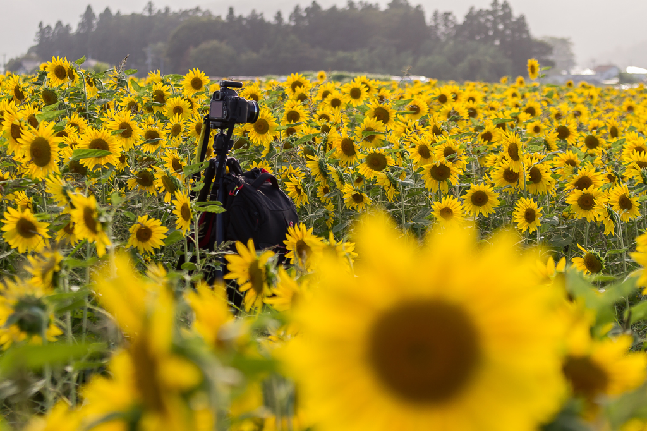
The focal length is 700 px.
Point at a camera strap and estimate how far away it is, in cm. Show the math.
Pixel: (203, 143)
Edges: (196, 181), (208, 114)
Size in the image = √((208 - 196)² + (181 - 114)²) = 68 px
Real size ≈ 20.4 cm
Depth = focal length · real size / size in the image = 700 · 20.4 / 68 = 210.0 cm
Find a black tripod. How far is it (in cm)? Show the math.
Pixel: (216, 178)
Edges: (207, 114), (216, 279)
Size in the image = √((216 - 207)² + (279 - 114)²) = 165 px
Real size ≈ 50.4 cm
Depth = focal length · real size / size in the image = 700 · 50.4 / 165 = 213.8 cm
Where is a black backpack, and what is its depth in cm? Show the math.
Pixel: (249, 210)
Edges: (199, 198), (297, 222)
Size in the image = √((297 - 199)² + (222 - 198)²) = 101 px
Real size ≈ 31.2 cm
Depth = focal length · real size / size in the image = 700 · 31.2 / 101 = 216.2 cm
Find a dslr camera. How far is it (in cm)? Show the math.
Pixel: (231, 107)
Edges: (211, 100), (258, 116)
Size in the image = √((258 - 211)² + (116 - 100)²) = 50 px
Real size ≈ 14.7 cm
Depth = focal length · real size / size in the image = 700 · 14.7 / 50 = 205.8 cm
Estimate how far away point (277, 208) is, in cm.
219.5
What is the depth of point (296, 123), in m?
2.857
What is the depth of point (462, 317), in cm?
89.7
